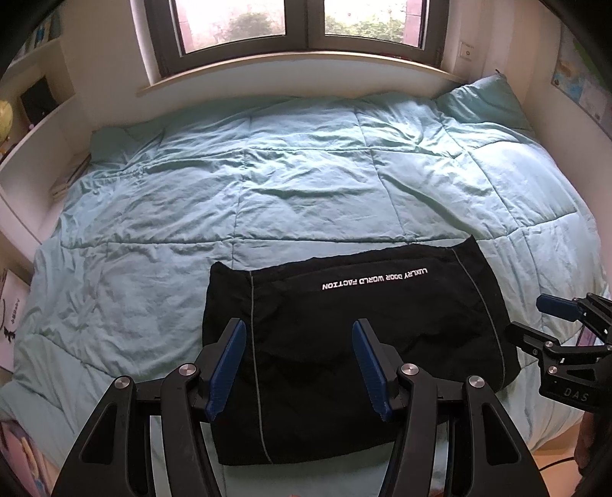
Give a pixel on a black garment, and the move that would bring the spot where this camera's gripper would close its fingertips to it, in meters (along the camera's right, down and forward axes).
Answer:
(344,344), offset (0.060, 0.078, 0.172)

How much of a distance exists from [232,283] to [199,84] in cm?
83.7

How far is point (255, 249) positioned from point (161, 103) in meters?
0.829

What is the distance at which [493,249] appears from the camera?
0.451m

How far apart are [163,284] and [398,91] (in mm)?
1065

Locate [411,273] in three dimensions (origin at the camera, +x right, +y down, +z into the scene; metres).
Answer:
(0.181, 0.019, 0.352)

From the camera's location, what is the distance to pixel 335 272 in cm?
36.2

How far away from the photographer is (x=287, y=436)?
0.243 m

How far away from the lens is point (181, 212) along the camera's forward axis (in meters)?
0.547

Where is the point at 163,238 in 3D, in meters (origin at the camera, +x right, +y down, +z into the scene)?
(-0.334, -0.057, 0.506)

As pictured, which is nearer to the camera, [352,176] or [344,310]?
[344,310]

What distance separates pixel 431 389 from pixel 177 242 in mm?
558

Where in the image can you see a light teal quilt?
(306,172)

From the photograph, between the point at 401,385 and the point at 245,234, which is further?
the point at 245,234

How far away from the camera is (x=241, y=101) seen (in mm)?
755

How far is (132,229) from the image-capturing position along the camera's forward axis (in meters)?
0.524

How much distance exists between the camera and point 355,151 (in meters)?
0.647

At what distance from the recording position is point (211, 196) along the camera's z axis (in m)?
0.569

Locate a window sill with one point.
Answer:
(298, 55)

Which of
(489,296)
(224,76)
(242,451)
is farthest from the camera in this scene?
(224,76)

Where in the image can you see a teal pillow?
(482, 103)
